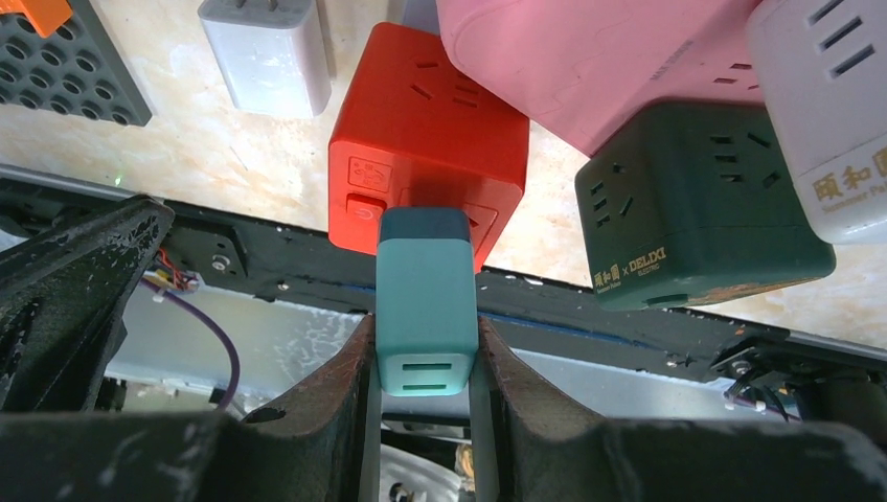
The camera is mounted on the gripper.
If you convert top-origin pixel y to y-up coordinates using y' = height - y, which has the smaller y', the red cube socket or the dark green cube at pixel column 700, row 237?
the dark green cube
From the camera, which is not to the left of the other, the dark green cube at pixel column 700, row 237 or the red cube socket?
the dark green cube
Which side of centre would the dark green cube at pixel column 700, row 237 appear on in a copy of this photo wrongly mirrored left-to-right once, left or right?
left
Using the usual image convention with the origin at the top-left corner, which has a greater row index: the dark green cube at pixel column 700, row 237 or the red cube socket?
the dark green cube
